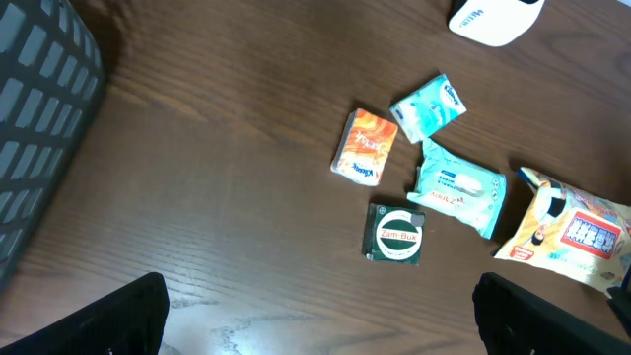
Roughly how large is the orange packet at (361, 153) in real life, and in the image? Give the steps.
Actual size ≈ 7.4 cm
Edge pixels: (352, 180), (375, 117)
Size in the image = sqrt((375 - 352)^2 + (180 - 117)^2) = 67 px
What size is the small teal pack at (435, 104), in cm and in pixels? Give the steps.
Actual size ≈ 7.6 cm
Edge pixels: (401, 127), (455, 92)
Size in the image = sqrt((455 - 401)^2 + (127 - 92)^2) = 64 px
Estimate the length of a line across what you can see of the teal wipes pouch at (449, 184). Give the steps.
Actual size ≈ 11.3 cm
Edge pixels: (418, 169), (500, 209)
Size in the image = sqrt((500 - 418)^2 + (209 - 169)^2) = 91 px
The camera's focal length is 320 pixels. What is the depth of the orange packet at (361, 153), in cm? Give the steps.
Depth = focal length * actual size / size in the image = 320 * 7.4 / 67 = 35.3 cm
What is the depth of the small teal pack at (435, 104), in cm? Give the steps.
Depth = focal length * actual size / size in the image = 320 * 7.6 / 64 = 38.0 cm
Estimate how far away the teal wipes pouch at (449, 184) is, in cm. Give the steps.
Depth = focal length * actual size / size in the image = 320 * 11.3 / 91 = 39.7 cm
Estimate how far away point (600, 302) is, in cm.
45.4
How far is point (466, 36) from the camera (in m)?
0.412
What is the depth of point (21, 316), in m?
0.300
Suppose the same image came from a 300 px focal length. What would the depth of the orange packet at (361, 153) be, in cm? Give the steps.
Depth = focal length * actual size / size in the image = 300 * 7.4 / 67 = 33.1 cm
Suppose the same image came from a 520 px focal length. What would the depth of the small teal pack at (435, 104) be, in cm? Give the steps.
Depth = focal length * actual size / size in the image = 520 * 7.6 / 64 = 61.8 cm
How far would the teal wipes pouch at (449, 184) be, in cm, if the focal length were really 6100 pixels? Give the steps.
Depth = focal length * actual size / size in the image = 6100 * 11.3 / 91 = 757.5 cm
